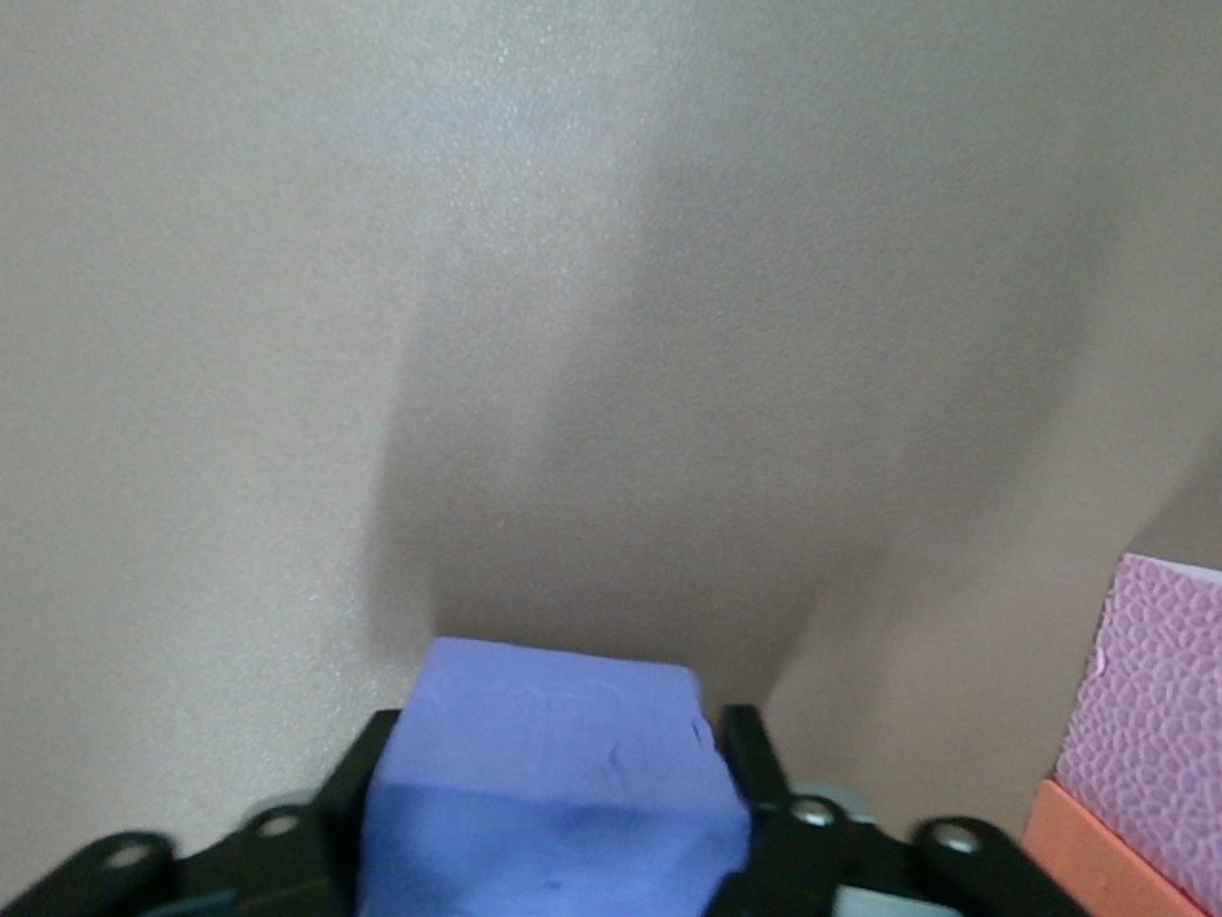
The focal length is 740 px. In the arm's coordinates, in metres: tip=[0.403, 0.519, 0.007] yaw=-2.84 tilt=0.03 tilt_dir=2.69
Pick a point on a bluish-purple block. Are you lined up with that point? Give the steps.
Bluish-purple block: pixel (554, 784)
Going straight down, the gripper lands at: (566, 730)
Gap right in the image ≈ -0.001 m
Gap up in the image ≈ 0.015 m (as if seen from straight overhead; perspective puts the point's pixel below the landing spot)
Image right, in the arm's axes = (cos(yaw), sin(yaw)) = (cos(-2.84), sin(-2.84)) = (-0.955, -0.297)
Image up, in the arm's axes = (-sin(yaw), cos(yaw)) = (0.297, -0.955)
Move = gap right × image right + gap up × image up = -0.001 × (-0.955, -0.297) + 0.015 × (0.297, -0.955) = (0.005, -0.014) m
Target = tip + move = (0.403, 0.519) + (0.005, -0.014) = (0.408, 0.505) m
Distance to move = √(0.005² + (-0.014)²) = 0.015 m
Lined up (within 0.02 m)? 0.015 < 0.02, so yes
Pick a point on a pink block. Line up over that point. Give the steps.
Pink block: pixel (1138, 763)
Going straight down, the gripper lands at: (566, 730)
Gap right in the image ≈ 0.124 m
Gap up in the image ≈ -0.007 m
Image right, in the arm's axes = (cos(yaw), sin(yaw)) = (cos(-2.84), sin(-2.84)) = (-0.955, -0.297)
Image up, in the arm's axes = (-sin(yaw), cos(yaw)) = (0.297, -0.955)
Move = gap right × image right + gap up × image up = 0.124 × (-0.955, -0.297) + (-0.007) × (0.297, -0.955) = (-0.120, -0.030) m
Target = tip + move = (0.403, 0.519) + (-0.120, -0.030) = (0.283, 0.489) m
Distance to move = √((-0.120)² + (-0.030)²) = 0.124 m
Lined up before moving (within 0.02 m)? 0.124 ≥ 0.02, so no
